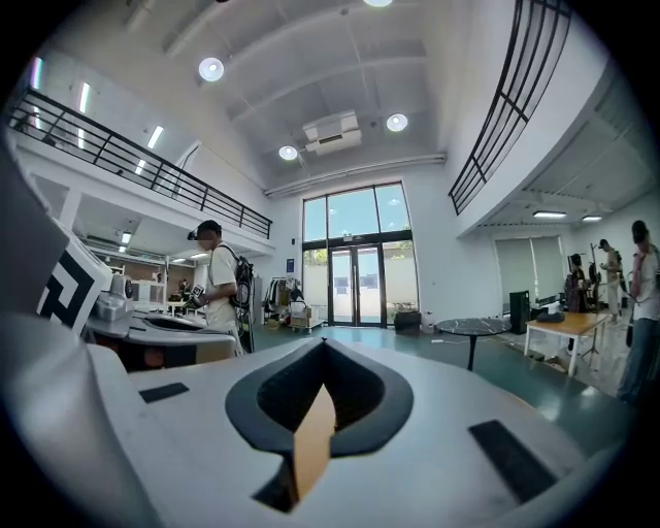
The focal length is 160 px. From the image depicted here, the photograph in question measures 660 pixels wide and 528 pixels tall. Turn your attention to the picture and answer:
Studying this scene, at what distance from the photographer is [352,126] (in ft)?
9.941

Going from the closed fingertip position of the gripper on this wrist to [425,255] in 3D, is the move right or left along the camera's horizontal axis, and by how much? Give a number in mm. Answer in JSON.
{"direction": "right", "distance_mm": 2428}

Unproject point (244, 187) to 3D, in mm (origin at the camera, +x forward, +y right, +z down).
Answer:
(4231, -2495, -2313)

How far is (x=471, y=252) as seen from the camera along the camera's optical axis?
2981 mm

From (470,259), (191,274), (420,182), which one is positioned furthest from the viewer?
(191,274)

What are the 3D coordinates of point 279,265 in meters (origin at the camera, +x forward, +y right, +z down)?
(4.841, -1.462, 0.105)

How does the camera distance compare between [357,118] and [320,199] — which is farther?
[320,199]

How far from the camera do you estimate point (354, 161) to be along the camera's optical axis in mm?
4185

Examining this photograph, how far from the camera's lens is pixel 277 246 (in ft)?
16.330

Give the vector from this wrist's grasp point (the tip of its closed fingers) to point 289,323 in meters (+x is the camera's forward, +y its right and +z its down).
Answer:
(3.911, -0.990, 1.603)

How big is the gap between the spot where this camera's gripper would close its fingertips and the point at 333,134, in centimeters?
406.0

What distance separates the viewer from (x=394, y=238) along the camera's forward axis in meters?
3.958

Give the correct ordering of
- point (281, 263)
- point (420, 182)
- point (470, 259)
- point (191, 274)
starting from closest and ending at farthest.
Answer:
point (470, 259) → point (420, 182) → point (281, 263) → point (191, 274)

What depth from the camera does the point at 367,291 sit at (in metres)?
4.061

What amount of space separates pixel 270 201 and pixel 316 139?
9.009ft

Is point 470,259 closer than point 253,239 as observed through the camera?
Yes

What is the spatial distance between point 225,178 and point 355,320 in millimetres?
5262

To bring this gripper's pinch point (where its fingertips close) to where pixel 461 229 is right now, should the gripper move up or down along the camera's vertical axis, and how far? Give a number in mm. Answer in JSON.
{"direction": "up", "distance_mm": 805}

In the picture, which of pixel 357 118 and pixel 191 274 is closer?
pixel 357 118

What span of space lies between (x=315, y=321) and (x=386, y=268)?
230.6cm

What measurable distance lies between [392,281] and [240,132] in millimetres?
5930

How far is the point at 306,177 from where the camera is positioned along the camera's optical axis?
4738 millimetres

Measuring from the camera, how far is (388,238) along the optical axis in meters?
4.022

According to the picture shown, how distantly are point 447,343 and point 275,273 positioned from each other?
4751mm

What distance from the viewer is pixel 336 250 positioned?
4.561m

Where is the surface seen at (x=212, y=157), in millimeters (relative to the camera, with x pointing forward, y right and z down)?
(3147, -3005, -2794)

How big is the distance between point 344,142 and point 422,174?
2316 millimetres
